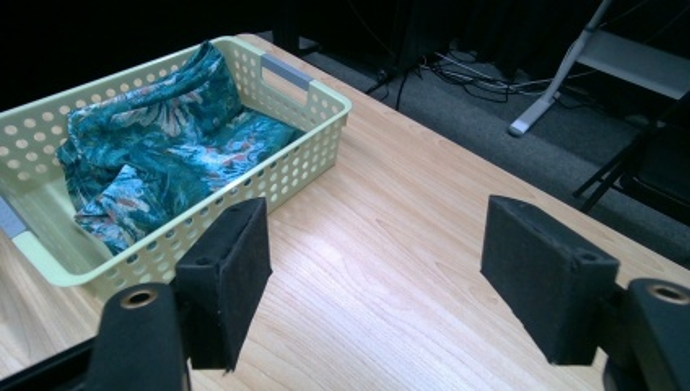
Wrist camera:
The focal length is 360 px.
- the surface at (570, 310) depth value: 2.7 inches
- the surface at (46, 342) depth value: 10.7 inches
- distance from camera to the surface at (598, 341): 2.6 inches
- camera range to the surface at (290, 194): 15.0 inches
